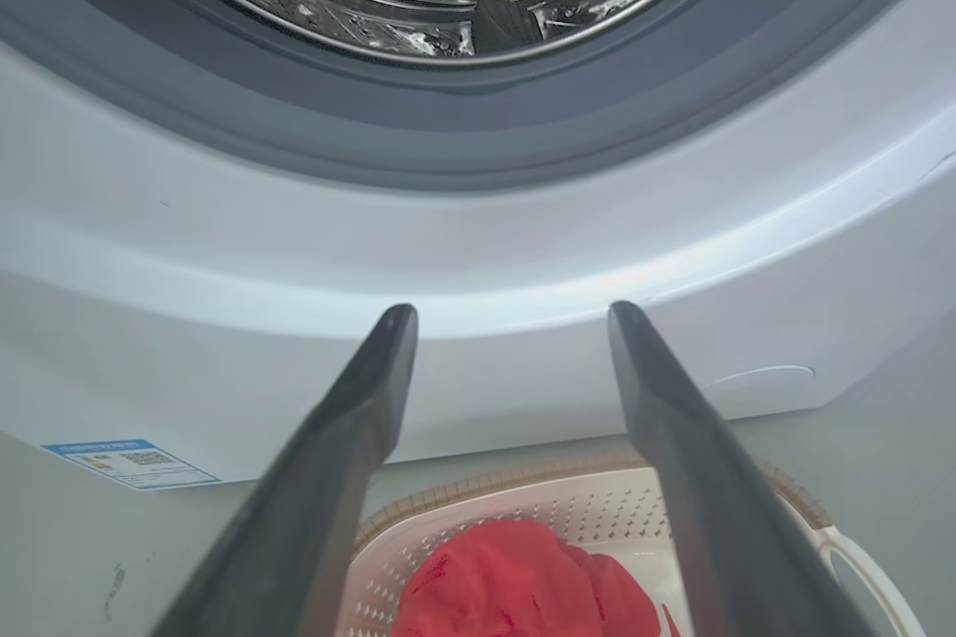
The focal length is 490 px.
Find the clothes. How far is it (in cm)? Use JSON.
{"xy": [525, 589], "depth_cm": 28.0}
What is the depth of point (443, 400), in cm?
32.7
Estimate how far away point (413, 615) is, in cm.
28.2
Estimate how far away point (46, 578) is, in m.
0.387
